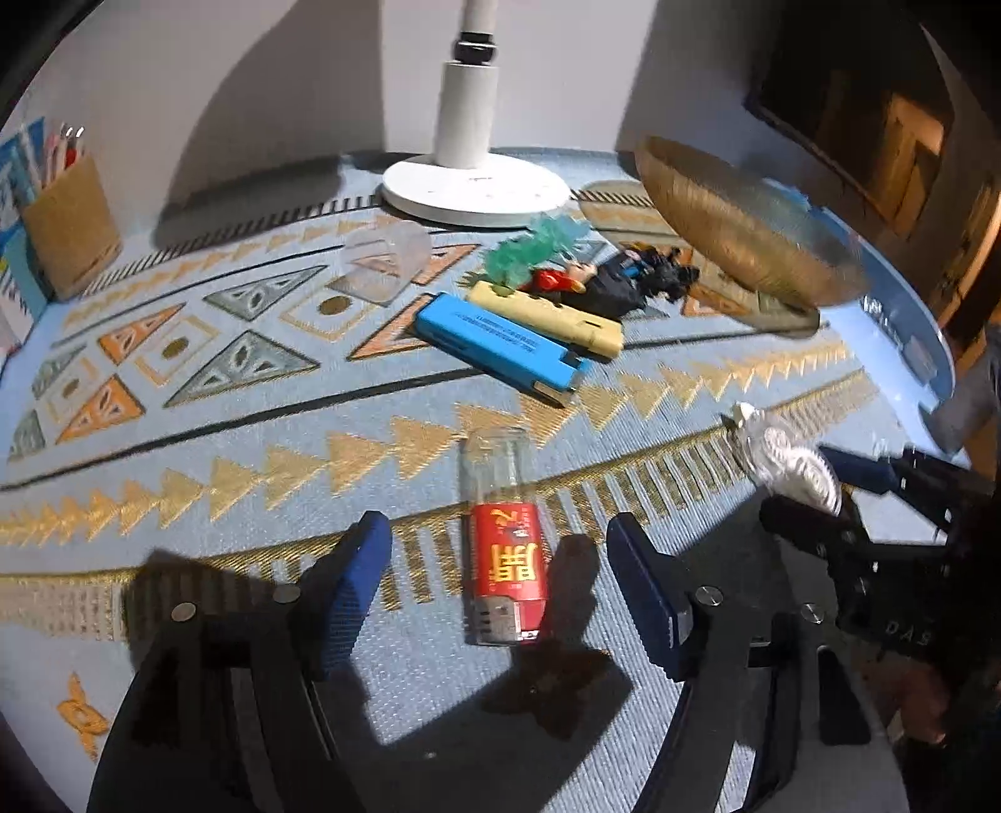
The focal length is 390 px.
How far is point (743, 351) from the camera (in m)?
0.210
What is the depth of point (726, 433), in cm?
16.7
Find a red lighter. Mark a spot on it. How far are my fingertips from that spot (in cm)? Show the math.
Where the fingertips would meet: pixel (494, 517), depth ~ 13.1 cm
Red lighter: pixel (505, 535), depth ~ 11.7 cm
Ahead = object depth - fingertip depth = 11.7 - 13.1 = -1.4 cm
Right of the fingertips ~ 0.3 cm
Down from the fingertips ~ 0.2 cm
Straight-line distance = sqrt(ahead**2 + right**2 + down**2) = sqrt((-1.4)**2 + 0.3**2 + 0.2**2) = 1.4 cm
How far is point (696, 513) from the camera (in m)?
0.140
